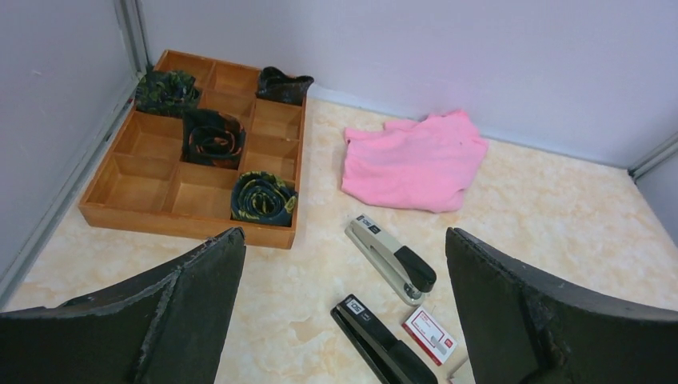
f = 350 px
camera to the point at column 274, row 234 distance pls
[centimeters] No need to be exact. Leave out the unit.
46
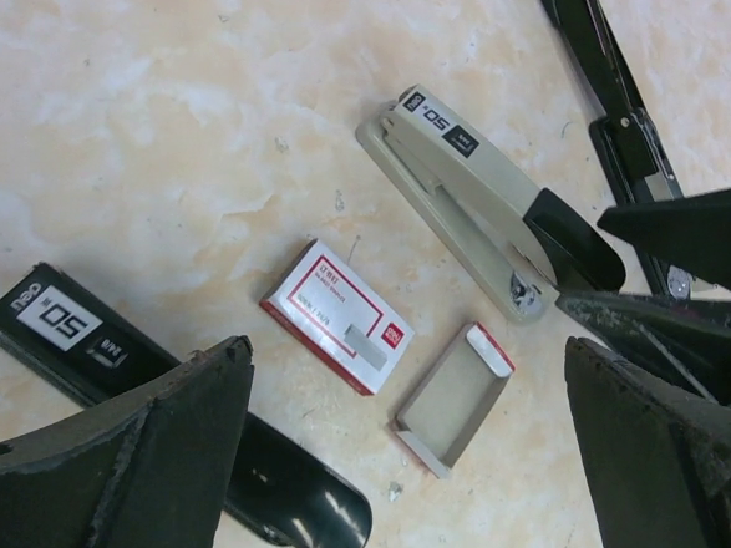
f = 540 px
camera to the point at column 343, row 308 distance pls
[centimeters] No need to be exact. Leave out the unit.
25
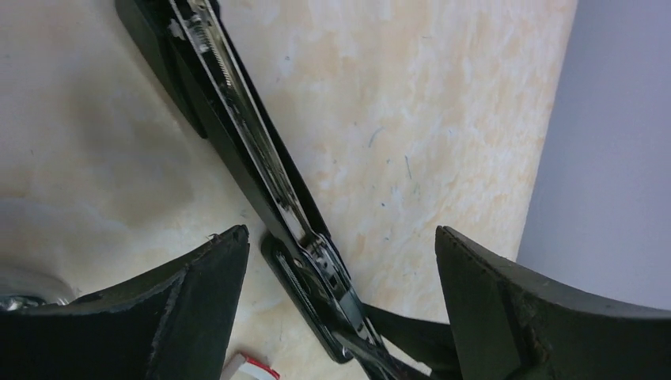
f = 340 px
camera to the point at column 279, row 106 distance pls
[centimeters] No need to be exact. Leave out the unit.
18
